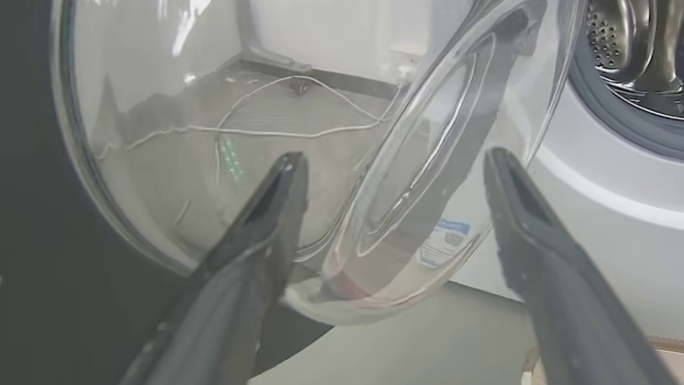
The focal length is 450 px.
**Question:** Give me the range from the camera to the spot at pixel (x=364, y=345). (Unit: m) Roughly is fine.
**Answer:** Its depth is about 0.66 meters.

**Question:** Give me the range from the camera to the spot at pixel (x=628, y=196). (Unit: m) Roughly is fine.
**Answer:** Its depth is about 0.50 meters.

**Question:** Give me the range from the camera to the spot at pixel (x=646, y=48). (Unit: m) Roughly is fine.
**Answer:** Its depth is about 0.72 meters.

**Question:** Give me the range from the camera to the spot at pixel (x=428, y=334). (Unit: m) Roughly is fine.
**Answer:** Its depth is about 0.67 meters.

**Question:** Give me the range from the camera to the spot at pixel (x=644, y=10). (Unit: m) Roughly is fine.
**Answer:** Its depth is about 0.68 meters.

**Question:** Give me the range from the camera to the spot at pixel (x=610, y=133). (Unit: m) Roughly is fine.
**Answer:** Its depth is about 0.47 meters.

